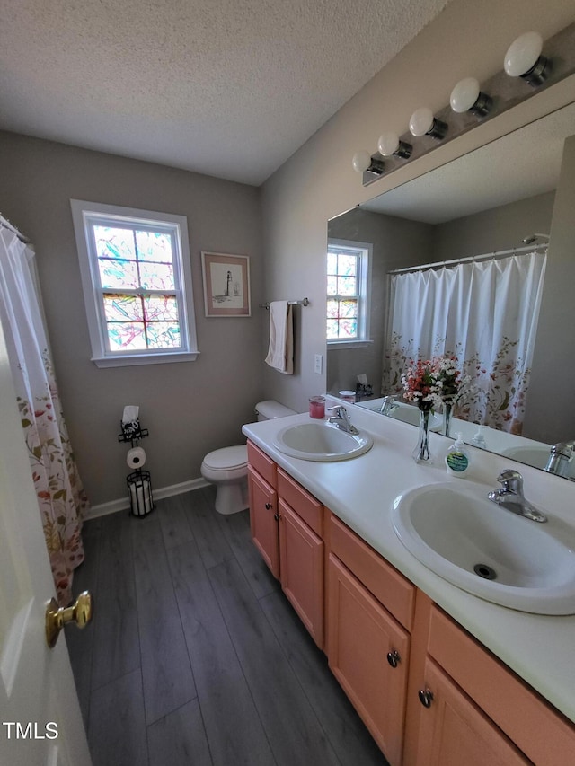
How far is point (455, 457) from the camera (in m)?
1.092
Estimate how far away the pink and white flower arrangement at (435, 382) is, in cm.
116.9
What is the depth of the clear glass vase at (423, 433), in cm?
120.4
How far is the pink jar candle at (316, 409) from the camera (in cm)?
175.9
